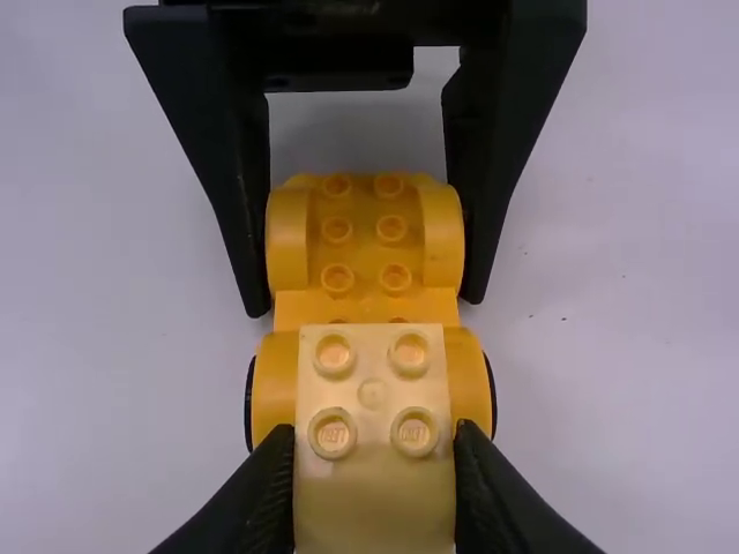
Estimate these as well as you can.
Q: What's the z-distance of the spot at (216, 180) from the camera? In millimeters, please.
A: 111 millimetres
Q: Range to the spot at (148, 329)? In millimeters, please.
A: 143 millimetres
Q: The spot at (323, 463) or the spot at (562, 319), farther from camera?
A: the spot at (562, 319)
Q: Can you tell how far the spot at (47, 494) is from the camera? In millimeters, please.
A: 121 millimetres
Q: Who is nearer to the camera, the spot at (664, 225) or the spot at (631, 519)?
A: the spot at (631, 519)
